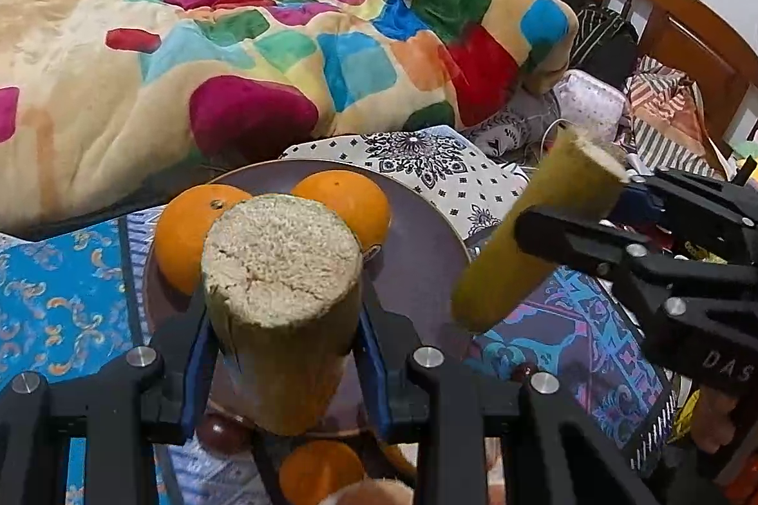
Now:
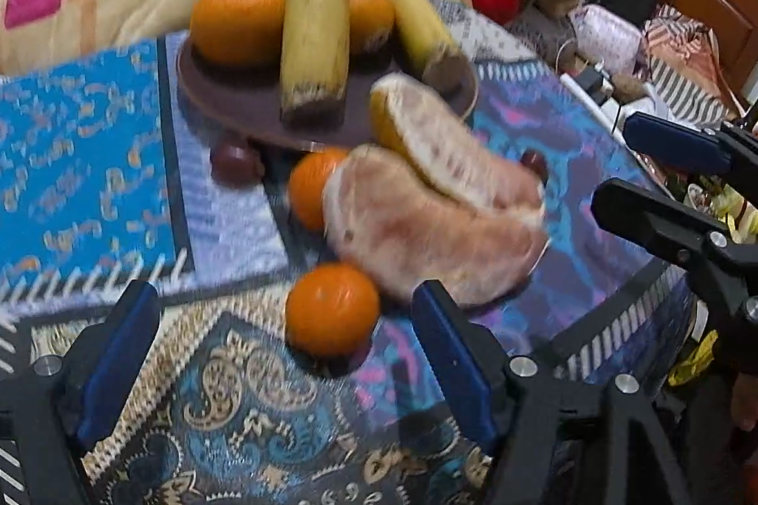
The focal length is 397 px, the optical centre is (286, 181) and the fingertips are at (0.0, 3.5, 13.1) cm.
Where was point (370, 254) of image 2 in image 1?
out of view
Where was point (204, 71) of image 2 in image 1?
[174, 305]
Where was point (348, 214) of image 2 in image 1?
out of view
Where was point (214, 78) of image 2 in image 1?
[187, 309]
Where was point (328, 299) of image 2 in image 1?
out of view
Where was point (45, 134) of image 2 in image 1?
[14, 361]
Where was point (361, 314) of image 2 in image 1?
out of view
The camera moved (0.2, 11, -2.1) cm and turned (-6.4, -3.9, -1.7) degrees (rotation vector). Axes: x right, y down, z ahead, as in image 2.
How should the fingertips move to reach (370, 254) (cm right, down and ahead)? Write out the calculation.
Match in image 1: out of view, so can't triangulate
Depth by eye ≈ 13.9 cm
Right of the camera = (x - centre x) * depth / focal length = (370 - 286) * 13.9 / 397 = 2.9 cm
Down from the camera = (y - centre y) * depth / focal length = (254 - 181) * 13.9 / 397 = 2.6 cm
Offset = (right, down, depth) - fingertips = (2.9, 2.6, 13.9) - (0.0, 3.5, 13.1) = (2.9, -0.9, 0.8) cm
Between the fingers? maybe
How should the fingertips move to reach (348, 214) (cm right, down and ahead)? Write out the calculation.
Match in image 1: out of view, so can't triangulate
Depth by eye ≈ 13.9 cm
Right of the camera = (x - centre x) * depth / focal length = (348 - 286) * 13.9 / 397 = 2.2 cm
Down from the camera = (y - centre y) * depth / focal length = (214 - 181) * 13.9 / 397 = 1.2 cm
Offset = (right, down, depth) - fingertips = (2.2, 1.2, 13.9) - (0.0, 3.5, 13.1) = (2.2, -2.3, 0.8) cm
Between the fingers? no
